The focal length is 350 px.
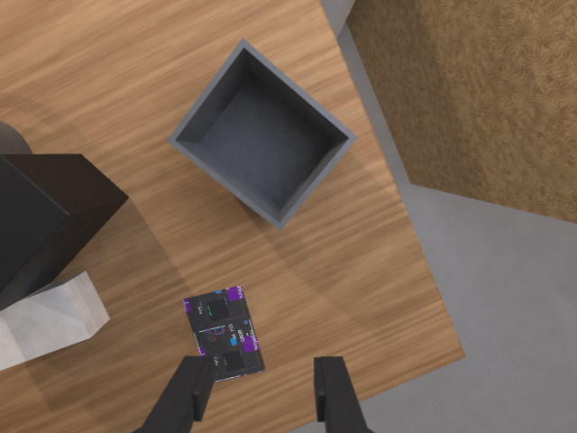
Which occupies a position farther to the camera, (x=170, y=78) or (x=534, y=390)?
(x=534, y=390)

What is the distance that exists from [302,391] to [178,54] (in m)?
0.31

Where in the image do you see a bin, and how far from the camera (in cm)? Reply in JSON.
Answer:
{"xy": [261, 135], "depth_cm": 28.3}

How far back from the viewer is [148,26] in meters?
0.27

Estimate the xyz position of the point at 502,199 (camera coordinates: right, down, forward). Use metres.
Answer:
(0.381, -0.030, 0.621)

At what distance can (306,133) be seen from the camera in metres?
0.28

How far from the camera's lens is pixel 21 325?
10.90 inches

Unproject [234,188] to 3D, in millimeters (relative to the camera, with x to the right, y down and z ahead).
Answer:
(-34, -18, 224)

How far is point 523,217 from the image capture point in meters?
1.10

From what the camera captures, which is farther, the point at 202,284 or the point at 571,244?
the point at 571,244

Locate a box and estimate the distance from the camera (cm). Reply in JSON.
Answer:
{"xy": [48, 217], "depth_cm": 21.0}

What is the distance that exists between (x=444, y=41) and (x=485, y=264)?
80.4 centimetres

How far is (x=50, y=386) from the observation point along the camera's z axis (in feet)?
1.06

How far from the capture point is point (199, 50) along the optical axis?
0.27m

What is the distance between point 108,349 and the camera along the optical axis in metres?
0.32

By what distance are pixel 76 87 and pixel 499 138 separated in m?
0.57

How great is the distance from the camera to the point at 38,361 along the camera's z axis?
0.32 meters

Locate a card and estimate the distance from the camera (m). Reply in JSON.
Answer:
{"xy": [224, 332], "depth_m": 0.316}

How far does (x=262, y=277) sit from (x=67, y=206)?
6.25 inches

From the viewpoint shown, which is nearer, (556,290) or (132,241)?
(132,241)

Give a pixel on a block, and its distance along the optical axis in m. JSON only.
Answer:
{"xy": [50, 319], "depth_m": 0.277}
